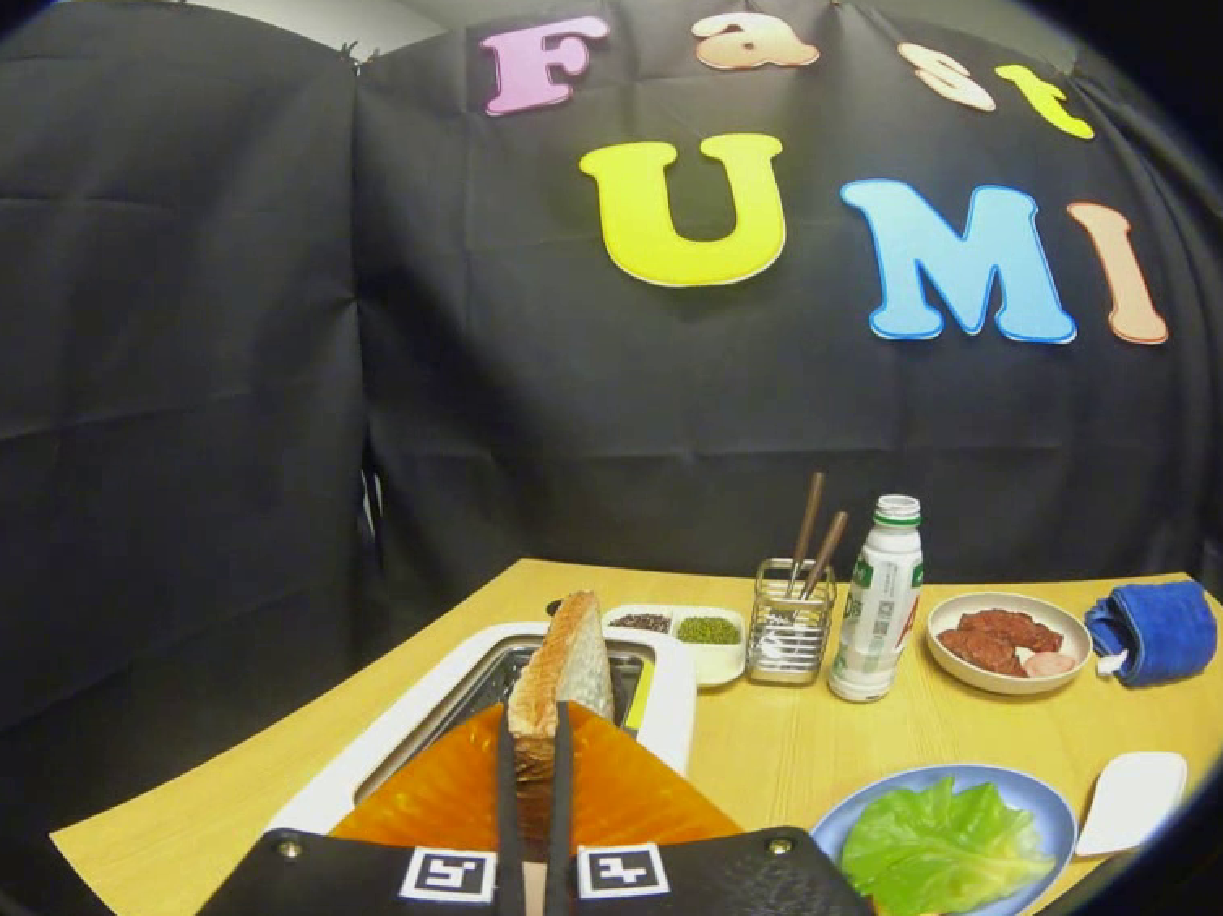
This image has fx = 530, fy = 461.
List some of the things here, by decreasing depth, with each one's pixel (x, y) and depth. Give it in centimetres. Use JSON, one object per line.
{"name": "yellow letter U", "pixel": [639, 234], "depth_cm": 73.1}
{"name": "white rectangular dish", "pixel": [712, 665], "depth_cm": 46.4}
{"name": "wire utensil holder", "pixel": [789, 633], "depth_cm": 44.0}
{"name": "white bottle", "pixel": [881, 603], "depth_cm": 35.3}

